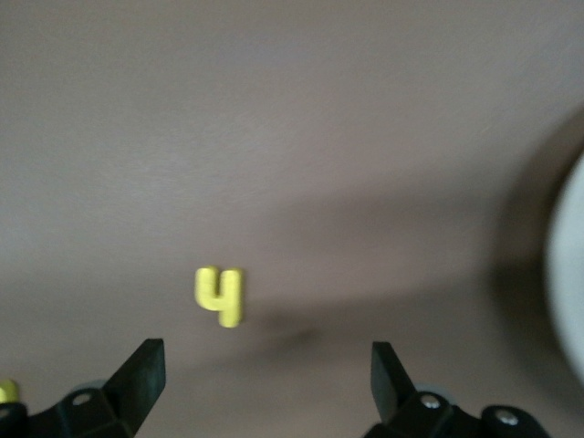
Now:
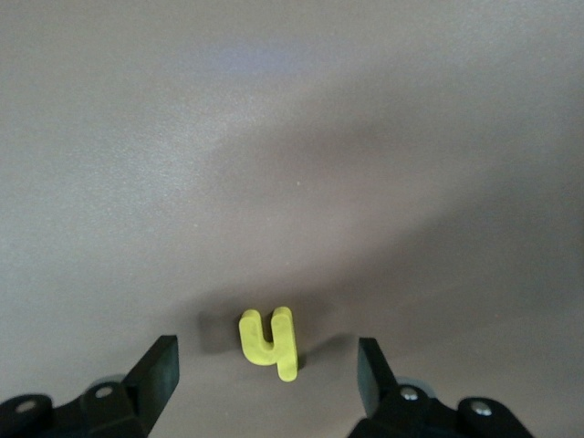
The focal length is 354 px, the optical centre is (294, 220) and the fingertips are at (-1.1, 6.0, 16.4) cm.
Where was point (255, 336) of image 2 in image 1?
[206, 284]
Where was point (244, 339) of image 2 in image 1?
[197, 285]
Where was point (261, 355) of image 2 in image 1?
[209, 301]
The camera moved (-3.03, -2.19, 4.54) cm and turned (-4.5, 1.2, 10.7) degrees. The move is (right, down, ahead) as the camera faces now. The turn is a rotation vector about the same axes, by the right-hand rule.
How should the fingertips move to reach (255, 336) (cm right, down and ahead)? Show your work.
In image 1: (206, 284)
Lens distortion: small
Without the rotation = (206, 284) rotated by (4.5, -1.2, -10.7) degrees = (210, 272)
Disparity in y = 272 - 336 = -64 px
Pixels from centre = 272 - 220 = 52 px
Depth = (focal length × move down - pixels from centre × move ahead) / disparity = (354 × (-2.19) - 52 × 4.54) / (-64) = (-775.26 - 236.08) / (-64) = -1011.34 / (-64) = 15.8 cm
Right of the camera = (x - centre x) × depth / focal length = (255 - 294) × 15.8 / 354 = -1.7 cm
Down from the camera = (y - centre y) × depth / focal length = (336 - 220) × 15.8 / 354 = 5.2 cm
Offset = (right, down, depth) - fingertips = (-1.7, 5.2, 15.8) - (-1.1, 6.0, 16.4) = (-0.6, -0.8, -0.6) cm
Would the fingertips close on that exact spot? yes
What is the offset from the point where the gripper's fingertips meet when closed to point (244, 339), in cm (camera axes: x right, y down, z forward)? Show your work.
In image 1: (197, 285)
Lens distortion: small
Without the rotation = (197, 285) rotated by (4.5, -1.2, -10.7) degrees = (201, 274)
Disparity in y = 274 - 339 = -65 px
Pixels from centre = 274 - 220 = 54 px
Depth = (focal length × move down - pixels from centre × move ahead) / disparity = (354 × (-2.19) - 54 × 4.54) / (-65) = (-775.26 - 245.16) / (-65) = -1020.42 / (-65) = 15.7 cm
Right of the camera = (x - centre x) × depth / focal length = (244 - 294) × 15.7 / 354 = -2.2 cm
Down from the camera = (y - centre y) × depth / focal length = (339 - 220) × 15.7 / 354 = 5.3 cm
Offset = (right, down, depth) - fingertips = (-2.2, 5.3, 15.7) - (-1.1, 6.0, 16.4) = (-1.1, -0.7, -0.7) cm
Would the fingertips close on that exact spot? yes
